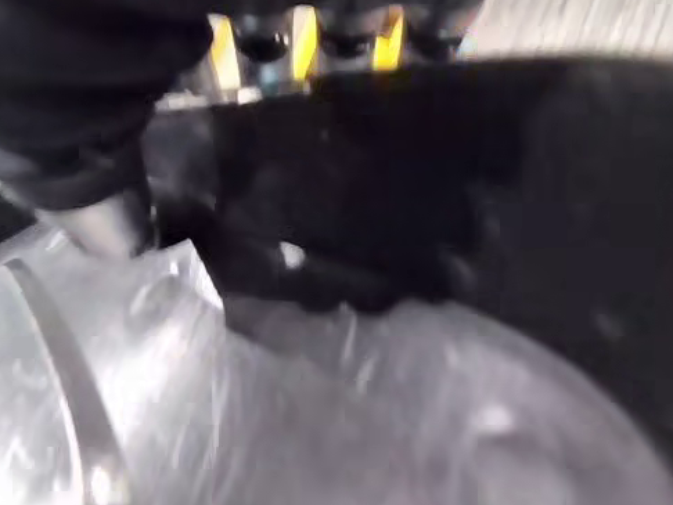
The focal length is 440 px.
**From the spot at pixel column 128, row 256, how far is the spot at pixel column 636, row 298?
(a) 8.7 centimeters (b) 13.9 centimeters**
b

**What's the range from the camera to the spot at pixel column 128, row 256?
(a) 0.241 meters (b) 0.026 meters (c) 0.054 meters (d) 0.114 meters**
d

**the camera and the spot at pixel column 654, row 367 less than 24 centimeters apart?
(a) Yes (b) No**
a

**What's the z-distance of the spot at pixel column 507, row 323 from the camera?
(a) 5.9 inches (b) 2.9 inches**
a

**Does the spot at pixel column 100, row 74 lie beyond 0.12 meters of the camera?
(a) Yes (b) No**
b

